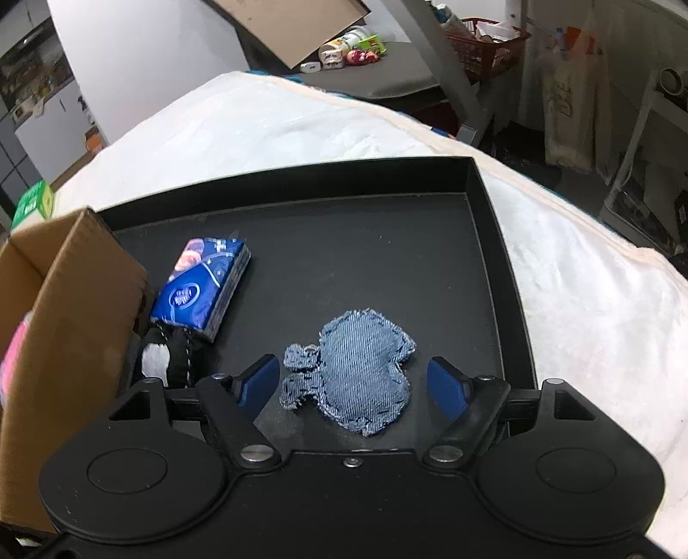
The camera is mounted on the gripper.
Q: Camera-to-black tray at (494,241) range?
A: Roughly 16.4 centimetres
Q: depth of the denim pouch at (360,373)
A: Roughly 13.5 centimetres
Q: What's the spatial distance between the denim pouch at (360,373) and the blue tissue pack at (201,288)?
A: Roughly 10.8 centimetres
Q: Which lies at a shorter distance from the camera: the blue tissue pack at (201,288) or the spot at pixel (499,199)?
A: The blue tissue pack at (201,288)
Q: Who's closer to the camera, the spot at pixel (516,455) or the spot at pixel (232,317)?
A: The spot at pixel (516,455)
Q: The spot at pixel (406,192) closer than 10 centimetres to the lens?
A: No
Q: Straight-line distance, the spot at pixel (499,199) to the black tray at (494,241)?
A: Roughly 6.0 centimetres
